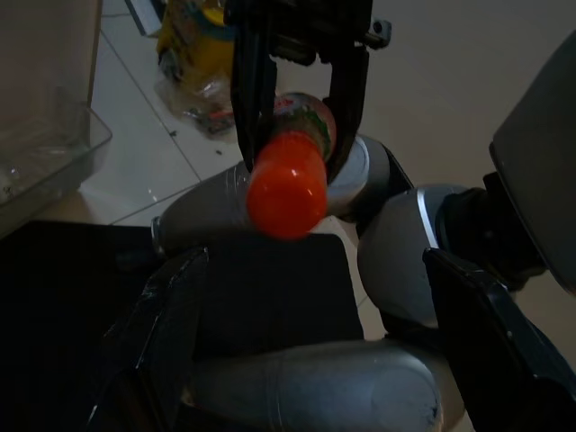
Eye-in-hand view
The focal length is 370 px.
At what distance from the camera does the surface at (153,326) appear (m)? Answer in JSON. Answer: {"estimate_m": 0.072}
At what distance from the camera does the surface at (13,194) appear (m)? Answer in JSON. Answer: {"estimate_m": 0.435}
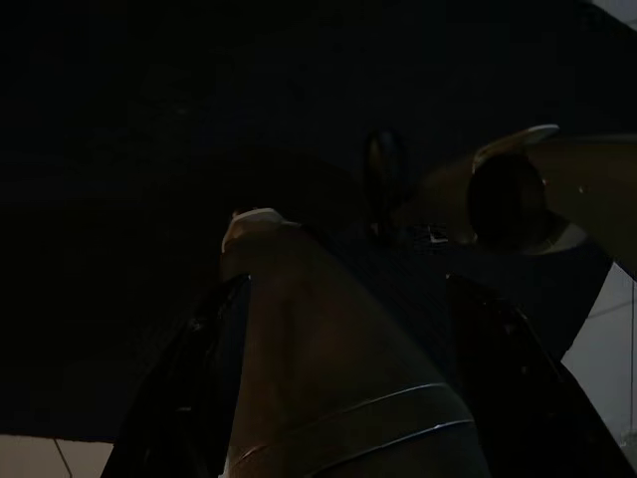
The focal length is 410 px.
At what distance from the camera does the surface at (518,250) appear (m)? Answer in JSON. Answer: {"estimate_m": 0.275}
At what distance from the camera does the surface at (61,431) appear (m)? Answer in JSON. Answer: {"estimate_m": 0.535}
